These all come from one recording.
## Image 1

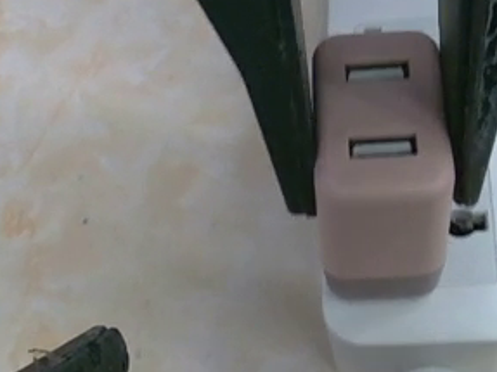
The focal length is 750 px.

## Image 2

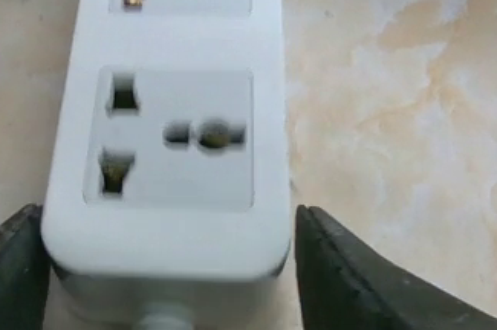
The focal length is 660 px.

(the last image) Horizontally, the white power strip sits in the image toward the left.
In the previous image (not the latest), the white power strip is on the right.
